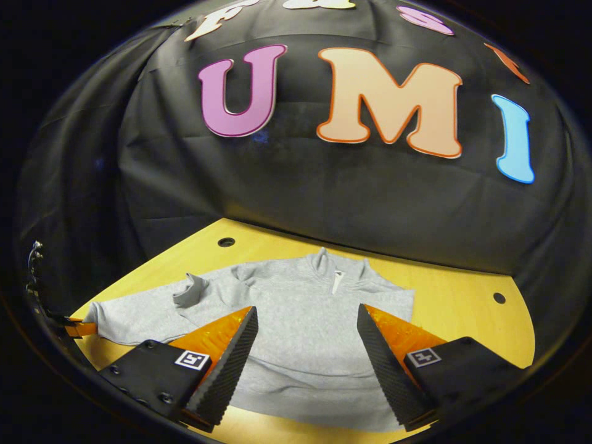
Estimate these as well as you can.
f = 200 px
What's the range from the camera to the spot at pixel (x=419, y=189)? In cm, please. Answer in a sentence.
It's roughly 40.1 centimeters from the lens.
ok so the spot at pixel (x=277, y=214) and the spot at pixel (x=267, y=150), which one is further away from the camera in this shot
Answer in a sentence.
The spot at pixel (x=277, y=214) is deeper.
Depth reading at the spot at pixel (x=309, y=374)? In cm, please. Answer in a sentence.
The depth is 21.2 centimeters.
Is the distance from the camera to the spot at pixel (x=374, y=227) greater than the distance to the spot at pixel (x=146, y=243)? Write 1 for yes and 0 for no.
0
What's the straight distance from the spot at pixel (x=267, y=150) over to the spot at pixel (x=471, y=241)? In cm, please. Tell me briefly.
Somewhere around 62.5 centimeters.
